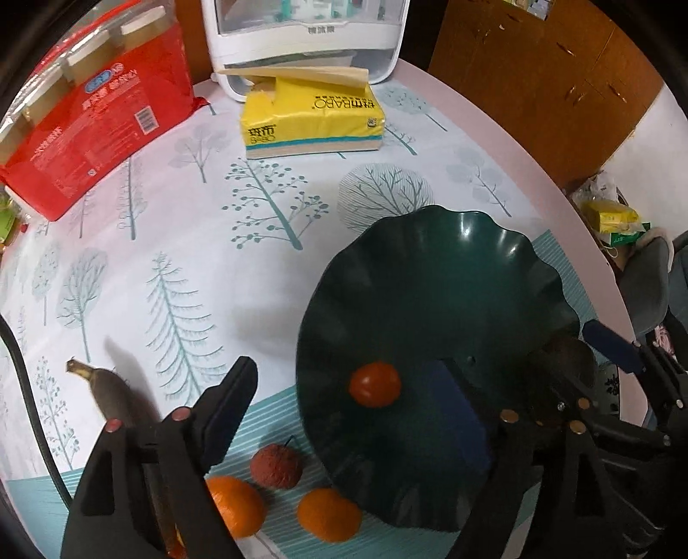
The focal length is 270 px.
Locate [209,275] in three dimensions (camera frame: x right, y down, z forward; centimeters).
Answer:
(-10.2, -1.2, 18.5)

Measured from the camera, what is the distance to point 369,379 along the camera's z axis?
142mm

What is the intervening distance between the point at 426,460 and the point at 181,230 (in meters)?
0.263

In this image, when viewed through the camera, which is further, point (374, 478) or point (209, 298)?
point (209, 298)

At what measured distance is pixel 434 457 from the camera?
145 mm

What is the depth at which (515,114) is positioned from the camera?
1061 millimetres

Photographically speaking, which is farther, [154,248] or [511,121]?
[511,121]

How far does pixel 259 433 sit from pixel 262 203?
18.0cm

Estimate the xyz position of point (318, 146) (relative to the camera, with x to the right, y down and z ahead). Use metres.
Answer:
(-0.023, -0.139, 0.227)

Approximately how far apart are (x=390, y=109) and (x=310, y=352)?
0.313m

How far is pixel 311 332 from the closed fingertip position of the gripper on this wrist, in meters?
0.029

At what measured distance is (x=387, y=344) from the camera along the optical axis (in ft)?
0.563

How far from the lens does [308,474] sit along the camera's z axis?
5.61 inches

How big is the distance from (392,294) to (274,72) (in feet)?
0.709

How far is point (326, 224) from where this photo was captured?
20.7cm

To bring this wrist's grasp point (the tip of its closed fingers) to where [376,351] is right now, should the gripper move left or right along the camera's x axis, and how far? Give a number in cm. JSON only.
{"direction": "right", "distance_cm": 2.2}

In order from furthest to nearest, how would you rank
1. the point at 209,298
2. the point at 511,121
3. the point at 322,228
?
the point at 511,121 > the point at 322,228 > the point at 209,298

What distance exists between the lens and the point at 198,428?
0.065 m

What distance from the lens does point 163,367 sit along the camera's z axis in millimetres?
157

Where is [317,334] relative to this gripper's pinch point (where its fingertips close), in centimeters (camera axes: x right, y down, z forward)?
(-1.4, -1.0, 2.2)

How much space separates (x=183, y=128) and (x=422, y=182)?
0.995 feet

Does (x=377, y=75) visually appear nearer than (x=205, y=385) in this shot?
No

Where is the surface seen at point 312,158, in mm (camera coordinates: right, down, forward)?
(-29, -130, 234)

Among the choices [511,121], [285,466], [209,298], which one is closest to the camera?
[285,466]

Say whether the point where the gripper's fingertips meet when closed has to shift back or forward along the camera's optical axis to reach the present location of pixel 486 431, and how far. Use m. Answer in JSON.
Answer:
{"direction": "back", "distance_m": 0.067}

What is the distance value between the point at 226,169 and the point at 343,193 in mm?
121

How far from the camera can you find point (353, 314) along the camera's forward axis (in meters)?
0.167
